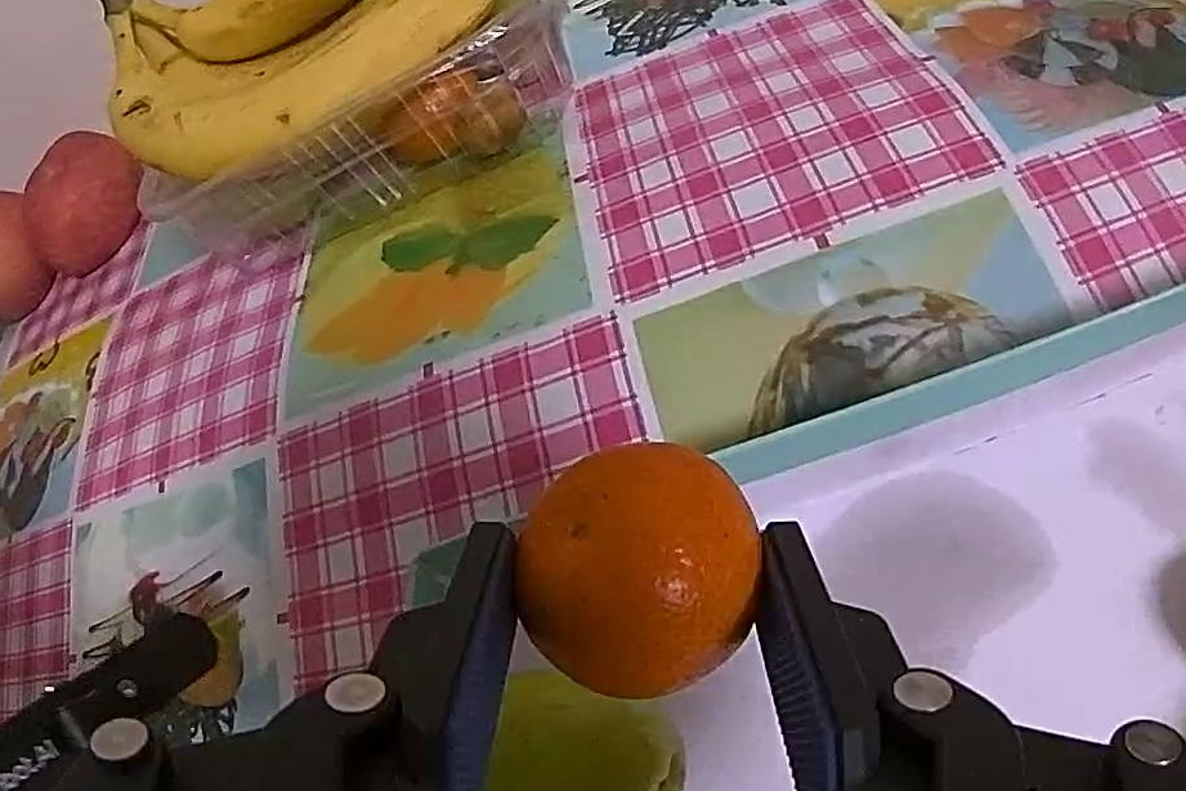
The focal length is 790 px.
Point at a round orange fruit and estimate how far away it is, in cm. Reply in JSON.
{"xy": [641, 546], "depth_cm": 10.5}
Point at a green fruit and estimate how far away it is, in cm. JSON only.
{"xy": [583, 767], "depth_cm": 13.7}
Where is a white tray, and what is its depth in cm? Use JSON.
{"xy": [1042, 512], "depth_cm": 16.4}
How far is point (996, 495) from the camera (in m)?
0.170
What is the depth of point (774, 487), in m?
0.180
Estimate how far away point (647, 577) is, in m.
0.103
